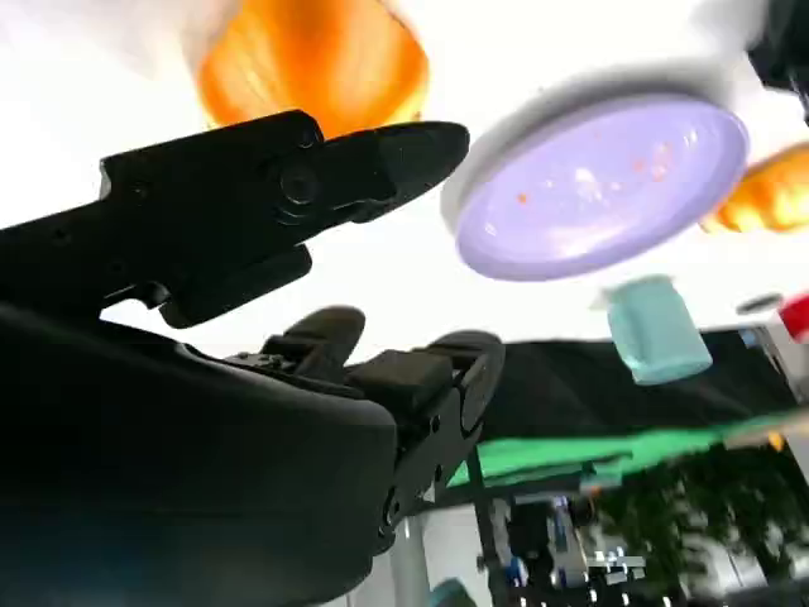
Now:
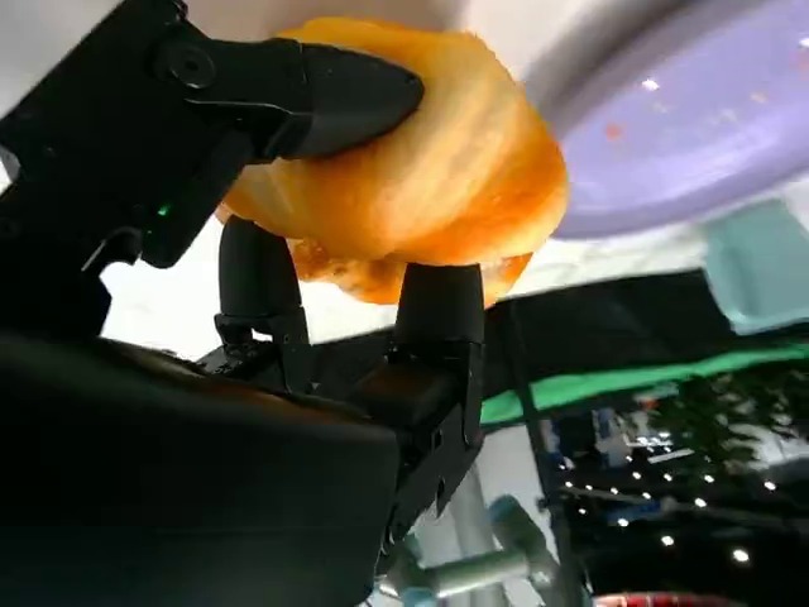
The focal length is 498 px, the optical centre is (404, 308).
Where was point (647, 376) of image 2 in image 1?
[585, 449]
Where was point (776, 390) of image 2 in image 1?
[724, 502]
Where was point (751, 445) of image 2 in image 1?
[703, 559]
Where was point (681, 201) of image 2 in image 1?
[580, 260]
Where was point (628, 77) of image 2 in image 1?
[518, 153]
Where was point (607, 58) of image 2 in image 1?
[510, 145]
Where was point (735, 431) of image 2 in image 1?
[686, 543]
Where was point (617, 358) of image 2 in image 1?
[556, 426]
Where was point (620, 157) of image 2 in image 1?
[530, 219]
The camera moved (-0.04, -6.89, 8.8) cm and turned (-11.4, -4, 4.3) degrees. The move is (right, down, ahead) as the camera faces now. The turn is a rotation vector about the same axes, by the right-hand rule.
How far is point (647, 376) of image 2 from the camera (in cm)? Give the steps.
In image 1: (585, 449)
Lens distortion: small
Corrected for the turn = (585, 449) rotated by (11.4, 4, -4.3) degrees = (625, 334)
Parallax in y = 334 - 376 = -42 px
Pixels from centre = 334 - 308 = 26 px
Depth = (focal length * move down - pixels from centre * move ahead) / parallax = (498 * (-6.89) - 26 * 8.8) / (-42) = (-3431.22 - 228.8) / (-42) = -3660.02 / (-42) = 87.1 cm
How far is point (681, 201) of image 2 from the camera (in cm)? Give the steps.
In image 1: (580, 260)
Lens distortion: small
Corrected for the turn = (580, 260) rotated by (11.4, 4, -4.3) degrees = (621, 138)
Parallax in y = 138 - 201 = -63 px
Pixels from centre = 138 - 308 = -170 px
Depth = (focal length * move down - pixels from centre * move ahead) / parallax = (498 * (-6.89) - (-170) * 8.8) / (-63) = (-3431.22 - (-1496)) / (-63) = -1935.22 / (-63) = 30.7 cm
